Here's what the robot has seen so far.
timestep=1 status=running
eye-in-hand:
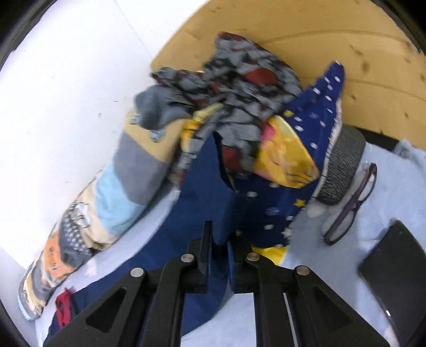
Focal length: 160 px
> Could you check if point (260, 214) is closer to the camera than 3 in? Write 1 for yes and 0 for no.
0
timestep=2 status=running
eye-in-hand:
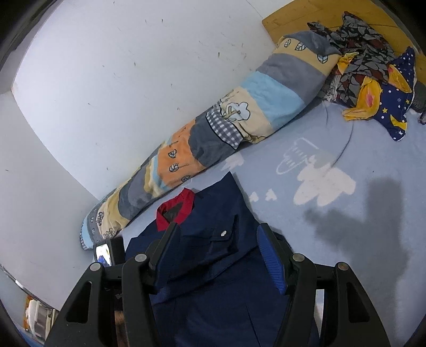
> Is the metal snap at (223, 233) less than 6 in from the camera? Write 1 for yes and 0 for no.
0
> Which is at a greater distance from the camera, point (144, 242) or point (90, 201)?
point (90, 201)
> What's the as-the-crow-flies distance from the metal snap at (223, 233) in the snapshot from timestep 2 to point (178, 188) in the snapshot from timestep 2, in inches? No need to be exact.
15 in
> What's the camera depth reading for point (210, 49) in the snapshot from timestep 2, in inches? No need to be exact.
30 in
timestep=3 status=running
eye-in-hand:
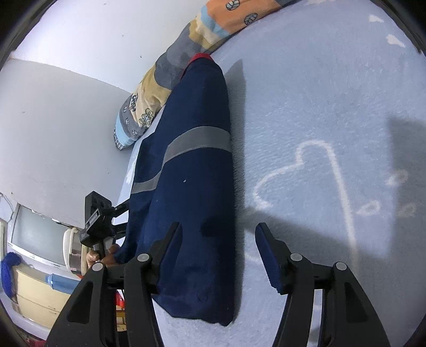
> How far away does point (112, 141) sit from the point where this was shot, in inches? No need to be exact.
36 in
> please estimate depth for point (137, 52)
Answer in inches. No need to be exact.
29 in
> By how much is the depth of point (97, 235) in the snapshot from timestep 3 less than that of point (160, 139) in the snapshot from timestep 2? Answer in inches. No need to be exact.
30 in
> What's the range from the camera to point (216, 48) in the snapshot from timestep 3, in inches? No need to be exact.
15 in
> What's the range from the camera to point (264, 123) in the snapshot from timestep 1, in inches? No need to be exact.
8 in
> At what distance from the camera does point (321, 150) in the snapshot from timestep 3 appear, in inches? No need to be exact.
4 in
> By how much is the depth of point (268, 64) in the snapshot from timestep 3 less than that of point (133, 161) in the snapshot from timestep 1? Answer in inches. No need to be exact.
6 in
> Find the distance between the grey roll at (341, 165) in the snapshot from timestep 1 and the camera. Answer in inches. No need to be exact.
7 in
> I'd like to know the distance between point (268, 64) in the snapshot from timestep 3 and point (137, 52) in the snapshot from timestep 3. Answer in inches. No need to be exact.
42 in
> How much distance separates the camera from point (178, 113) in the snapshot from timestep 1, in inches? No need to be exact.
12 in
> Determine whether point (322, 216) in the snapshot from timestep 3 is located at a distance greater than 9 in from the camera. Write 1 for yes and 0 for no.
0
